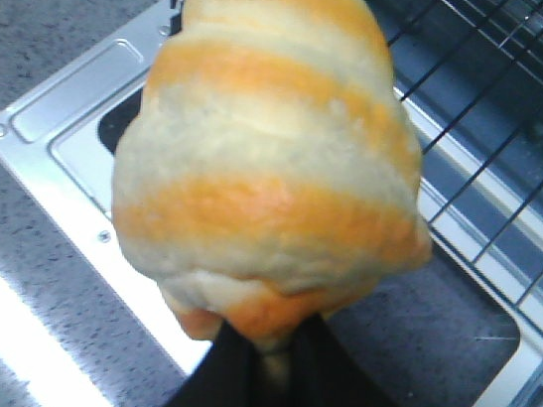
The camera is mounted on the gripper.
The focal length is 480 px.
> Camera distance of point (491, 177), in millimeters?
264 mm.
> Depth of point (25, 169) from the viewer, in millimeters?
234 mm.
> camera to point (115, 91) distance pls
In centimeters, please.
25.4 cm.
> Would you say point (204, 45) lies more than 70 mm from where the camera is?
Yes.
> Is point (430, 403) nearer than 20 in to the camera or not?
Yes.
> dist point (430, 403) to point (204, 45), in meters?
0.208 m.
